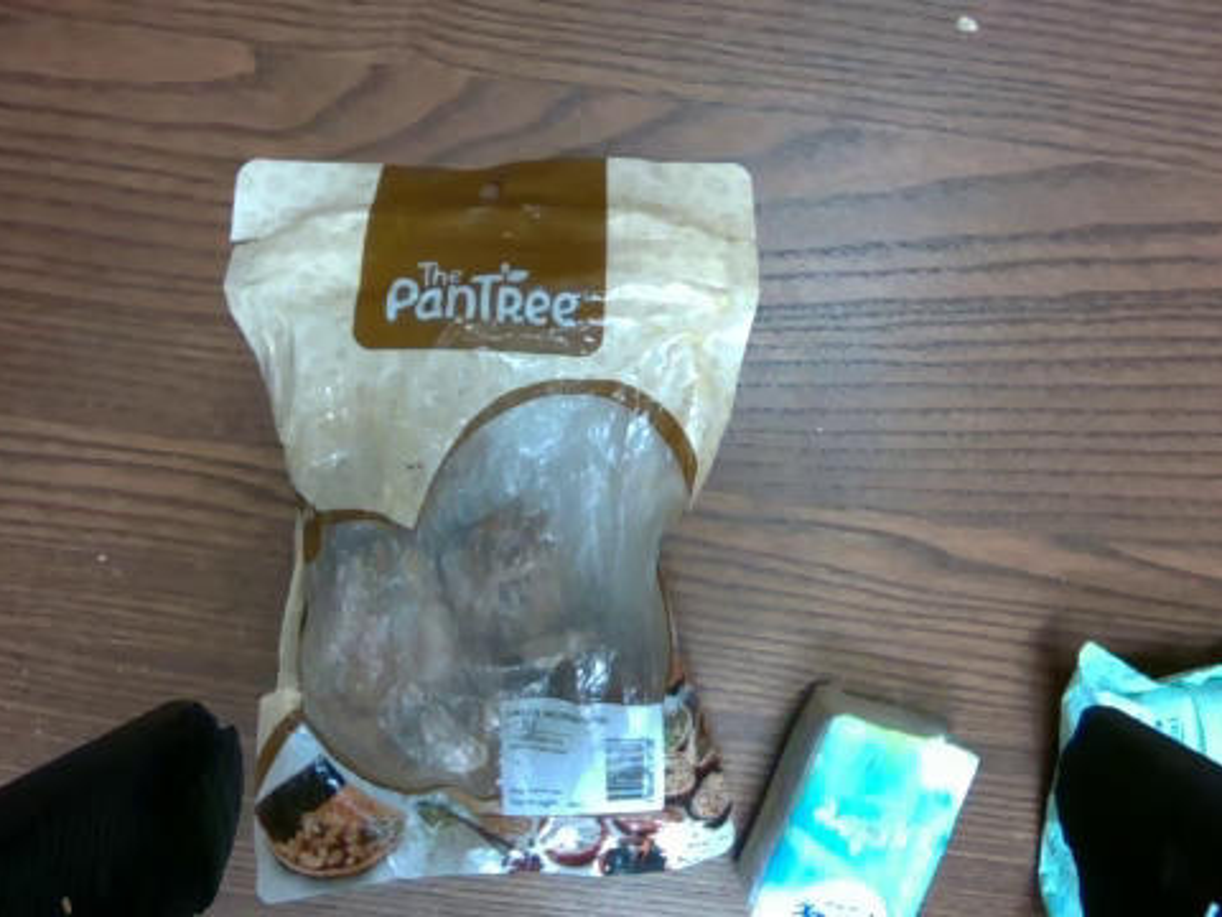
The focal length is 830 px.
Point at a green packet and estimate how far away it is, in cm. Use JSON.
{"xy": [871, 778], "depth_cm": 25.3}
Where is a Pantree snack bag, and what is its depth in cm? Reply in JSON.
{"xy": [495, 314], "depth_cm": 23.0}
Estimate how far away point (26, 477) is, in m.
0.264
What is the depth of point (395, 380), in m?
0.227
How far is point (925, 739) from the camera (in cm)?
25.6
